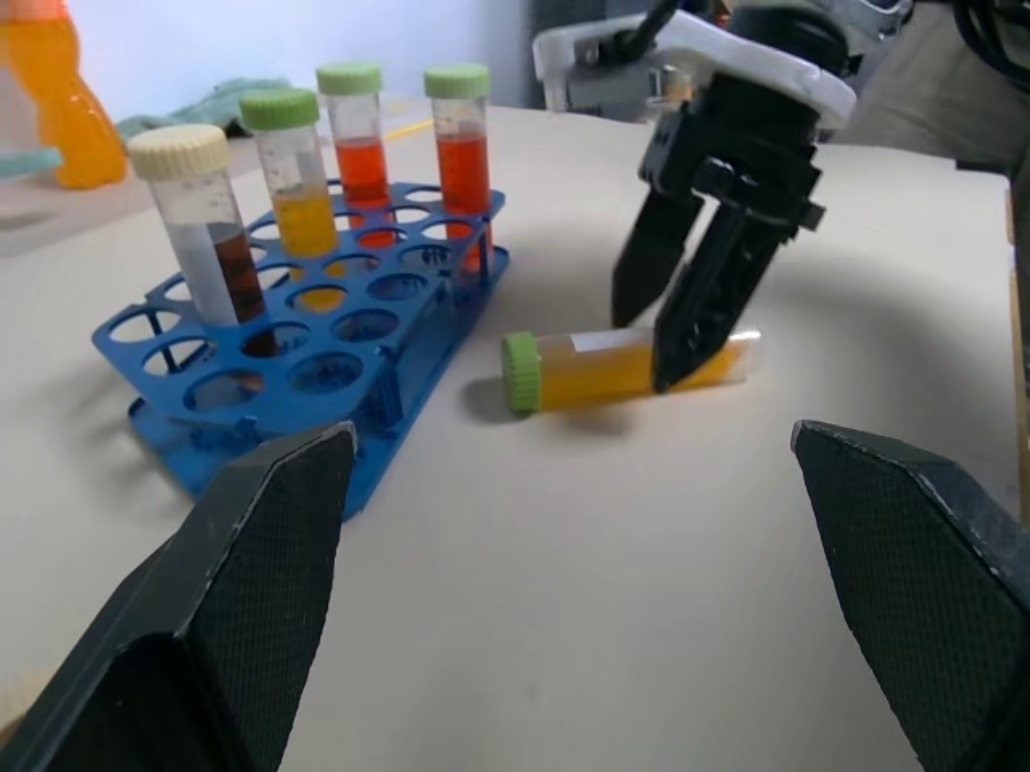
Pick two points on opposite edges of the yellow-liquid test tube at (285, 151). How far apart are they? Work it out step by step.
Actual span ≈ 7.6 cm
Edge pixels: (276, 89), (301, 258)
Span in pixels = √((301 − 276)² + (258 − 89)²) = 171 px
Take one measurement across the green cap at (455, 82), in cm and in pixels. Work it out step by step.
Actual span ≈ 3.3 cm
Edge pixels: (425, 82), (490, 82)
Span in pixels = 490 − 425 = 65 px
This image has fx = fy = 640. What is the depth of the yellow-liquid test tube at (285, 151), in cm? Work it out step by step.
Depth = focal length × actual span ÷ span in pixels = 640 × 7.6 ÷ 171 = 28.4 cm
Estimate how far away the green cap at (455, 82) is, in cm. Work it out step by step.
Depth = focal length × actual span ÷ span in pixels = 640 × 3.3 ÷ 65 = 32.5 cm
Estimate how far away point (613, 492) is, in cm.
24.0
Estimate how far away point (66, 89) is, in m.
0.542
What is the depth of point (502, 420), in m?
0.277
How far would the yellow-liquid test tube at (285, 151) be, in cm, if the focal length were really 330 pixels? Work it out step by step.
Depth = focal length × actual span ÷ span in pixels = 330 × 7.6 ÷ 171 = 14.7 cm
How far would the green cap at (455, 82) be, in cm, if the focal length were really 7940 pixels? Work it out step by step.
Depth = focal length × actual span ÷ span in pixels = 7940 × 3.3 ÷ 65 = 403.1 cm
